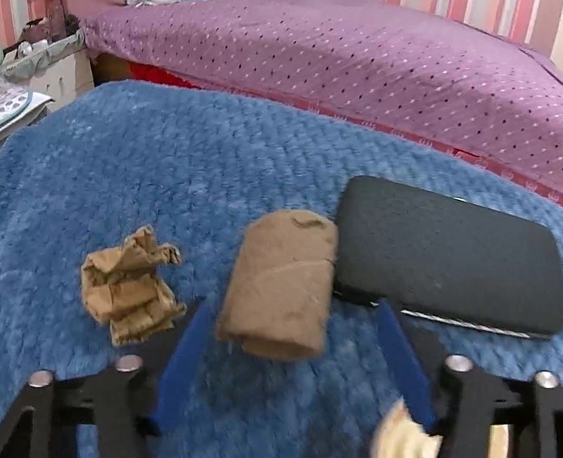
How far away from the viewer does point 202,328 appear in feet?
0.347

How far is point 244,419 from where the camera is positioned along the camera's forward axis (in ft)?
0.392

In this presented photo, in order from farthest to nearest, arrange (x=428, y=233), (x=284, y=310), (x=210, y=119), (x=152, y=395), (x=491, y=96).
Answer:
(x=491, y=96) → (x=210, y=119) → (x=428, y=233) → (x=284, y=310) → (x=152, y=395)

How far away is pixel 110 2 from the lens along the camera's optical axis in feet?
3.654

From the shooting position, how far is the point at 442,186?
0.204 metres

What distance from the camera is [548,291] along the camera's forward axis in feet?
0.459

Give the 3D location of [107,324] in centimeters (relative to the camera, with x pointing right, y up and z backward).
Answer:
(-8.8, -4.9, -14.3)

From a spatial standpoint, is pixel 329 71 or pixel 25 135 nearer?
pixel 25 135

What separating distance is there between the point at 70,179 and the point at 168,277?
0.130m

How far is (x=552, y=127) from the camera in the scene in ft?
1.720

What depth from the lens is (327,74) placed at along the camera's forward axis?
73.0 centimetres

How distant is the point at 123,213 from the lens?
7.53 inches

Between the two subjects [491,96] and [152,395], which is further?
[491,96]

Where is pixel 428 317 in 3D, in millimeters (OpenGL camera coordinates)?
(73, -45, -146)

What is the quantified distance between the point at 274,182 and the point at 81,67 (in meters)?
1.336

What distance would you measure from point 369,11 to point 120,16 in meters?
1.042

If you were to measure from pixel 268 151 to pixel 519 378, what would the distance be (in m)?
0.218

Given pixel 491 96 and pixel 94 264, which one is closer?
pixel 94 264

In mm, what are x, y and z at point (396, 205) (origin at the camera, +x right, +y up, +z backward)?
(66, 13, -178)

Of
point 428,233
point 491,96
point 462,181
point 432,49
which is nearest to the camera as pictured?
point 428,233

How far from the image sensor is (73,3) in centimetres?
95.5

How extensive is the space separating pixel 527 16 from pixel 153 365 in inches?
113.28

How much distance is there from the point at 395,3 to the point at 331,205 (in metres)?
2.670
